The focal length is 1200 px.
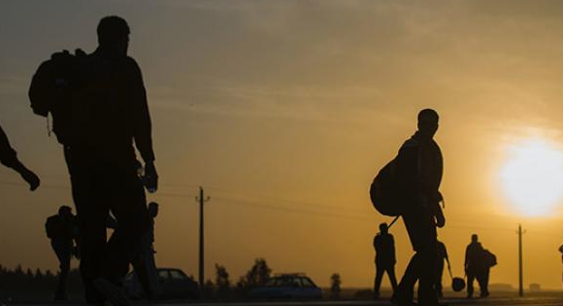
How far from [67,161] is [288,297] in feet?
149

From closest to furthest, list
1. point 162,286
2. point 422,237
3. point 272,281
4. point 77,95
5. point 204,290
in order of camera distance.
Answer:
point 77,95, point 422,237, point 162,286, point 272,281, point 204,290

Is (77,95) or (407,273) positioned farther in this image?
(407,273)

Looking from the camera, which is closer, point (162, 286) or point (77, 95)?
point (77, 95)

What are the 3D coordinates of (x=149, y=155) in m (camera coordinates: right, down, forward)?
(-0.92, 0.02, 8.30)

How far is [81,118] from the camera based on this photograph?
26.4 ft

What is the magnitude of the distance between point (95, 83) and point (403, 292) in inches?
188

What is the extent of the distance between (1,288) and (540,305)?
4775 centimetres

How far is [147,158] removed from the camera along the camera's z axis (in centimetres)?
831

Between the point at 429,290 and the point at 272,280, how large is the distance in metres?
44.0

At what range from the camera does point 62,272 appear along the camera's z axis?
23.2 m

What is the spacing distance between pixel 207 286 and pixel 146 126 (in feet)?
217

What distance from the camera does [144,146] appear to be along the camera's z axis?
8.24 m

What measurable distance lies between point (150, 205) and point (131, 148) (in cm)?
1363

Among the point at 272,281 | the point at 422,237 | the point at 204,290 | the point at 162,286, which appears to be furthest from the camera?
the point at 204,290

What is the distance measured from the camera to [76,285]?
60.8m

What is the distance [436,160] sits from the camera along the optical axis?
38.1ft

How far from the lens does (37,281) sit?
5922 cm

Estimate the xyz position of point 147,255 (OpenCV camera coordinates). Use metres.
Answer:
(-2.41, 1.83, 21.44)

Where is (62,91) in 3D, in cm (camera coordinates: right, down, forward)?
(-149, -41, 809)

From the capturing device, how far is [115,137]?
8.08 meters

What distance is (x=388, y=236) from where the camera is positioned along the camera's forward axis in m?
29.4

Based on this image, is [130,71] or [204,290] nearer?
[130,71]
